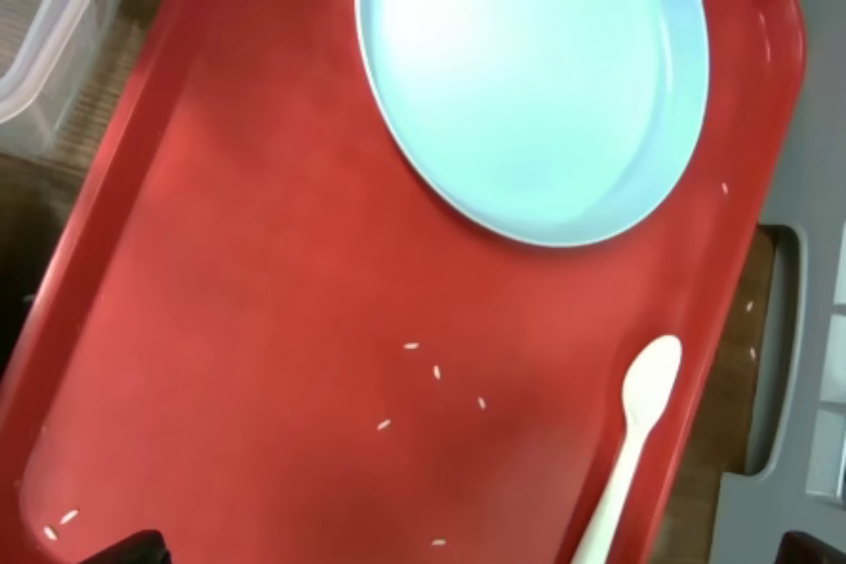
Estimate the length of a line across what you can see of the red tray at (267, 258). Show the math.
Real span ≈ 30.0 cm
Opposite edges: (80, 196), (698, 397)
Span in the image = sqrt((698 - 80)^2 + (397 - 196)^2) = 650 px
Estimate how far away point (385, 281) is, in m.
0.27
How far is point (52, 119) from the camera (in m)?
0.20
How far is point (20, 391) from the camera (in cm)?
20.5
